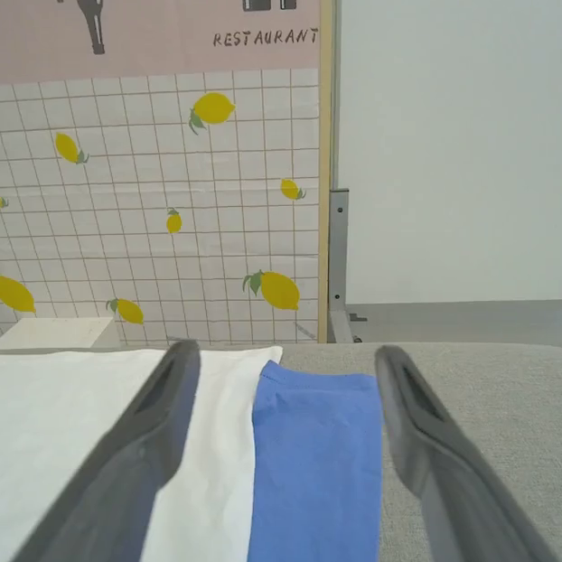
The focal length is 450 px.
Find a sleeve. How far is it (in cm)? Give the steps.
Pixel: (315, 479)
Edges: (253, 502), (380, 510)
Apparent span = √((380 − 253)² + (510 − 502)²) = 127 px
Real span ≈ 7.6 cm
Distance from the camera = focal length × real span ÷ apparent span = 450 × 7.6 ÷ 127 = 26.9 cm
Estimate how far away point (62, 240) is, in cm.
91.9
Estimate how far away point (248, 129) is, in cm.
79.7
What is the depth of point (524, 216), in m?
1.003
